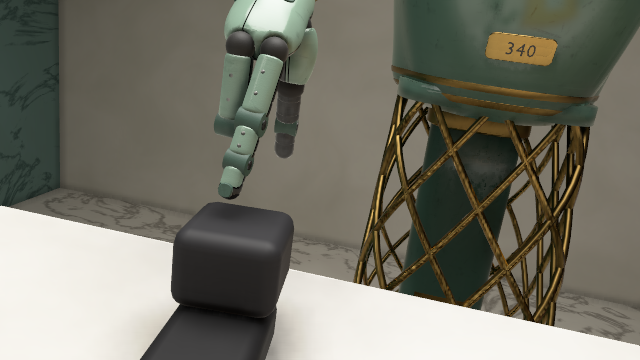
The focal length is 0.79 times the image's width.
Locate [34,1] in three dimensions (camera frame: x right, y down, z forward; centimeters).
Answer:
(-124.7, -78.0, 222.4)

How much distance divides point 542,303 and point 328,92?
5.699 feet

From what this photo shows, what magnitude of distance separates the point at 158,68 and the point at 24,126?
2.141 ft

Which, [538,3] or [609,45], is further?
[609,45]

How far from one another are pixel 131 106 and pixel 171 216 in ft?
1.821

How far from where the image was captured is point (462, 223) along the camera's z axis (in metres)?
0.542

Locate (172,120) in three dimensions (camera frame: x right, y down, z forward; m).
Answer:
(-0.692, -0.279, 2.389)

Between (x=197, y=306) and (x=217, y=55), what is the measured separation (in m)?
2.153

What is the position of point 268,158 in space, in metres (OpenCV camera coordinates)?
(-0.236, -0.099, 2.335)

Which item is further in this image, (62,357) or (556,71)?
(556,71)

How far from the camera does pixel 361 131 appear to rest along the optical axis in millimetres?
2214

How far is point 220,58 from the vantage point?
7.438ft

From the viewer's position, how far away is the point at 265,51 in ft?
0.833

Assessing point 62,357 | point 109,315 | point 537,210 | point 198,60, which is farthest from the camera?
point 198,60

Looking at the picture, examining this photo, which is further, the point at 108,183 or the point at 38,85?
the point at 108,183

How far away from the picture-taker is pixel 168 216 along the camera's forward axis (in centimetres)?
243.2

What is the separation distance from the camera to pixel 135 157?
247.7cm

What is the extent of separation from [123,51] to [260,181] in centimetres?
87.3

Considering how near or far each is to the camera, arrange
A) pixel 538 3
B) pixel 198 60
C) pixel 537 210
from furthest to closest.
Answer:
pixel 198 60 → pixel 537 210 → pixel 538 3

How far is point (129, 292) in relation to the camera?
0.308 metres

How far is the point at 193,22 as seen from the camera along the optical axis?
2.253 metres

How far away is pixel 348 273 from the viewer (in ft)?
6.884

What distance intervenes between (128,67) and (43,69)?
385 millimetres
